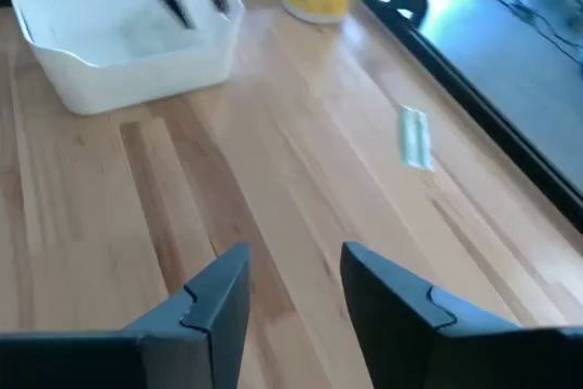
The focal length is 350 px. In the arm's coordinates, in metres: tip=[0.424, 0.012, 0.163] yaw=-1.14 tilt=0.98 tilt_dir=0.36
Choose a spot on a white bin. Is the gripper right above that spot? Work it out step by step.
White bin: at (94, 32)
Spot straight below the gripper: (260, 361)
Gap right in the image ≈ -0.201 m
Gap up in the image ≈ 0.341 m
Image right, in the arm's axes = (cos(yaw), sin(yaw)) = (cos(-1.14), sin(-1.14)) = (0.418, -0.909)
Image up, in the arm's axes = (-sin(yaw), cos(yaw)) = (0.909, 0.418)
Move = gap right × image right + gap up × image up = -0.201 × (0.418, -0.909) + 0.341 × (0.909, 0.418) = (0.226, 0.325) m
Target = tip + move = (0.424, 0.012) + (0.226, 0.325) = (0.650, 0.337) m
Distance to move = √(0.226² + 0.325²) = 0.396 m
Lined up (within 0.02 m)? 0.396 ≥ 0.02, so no
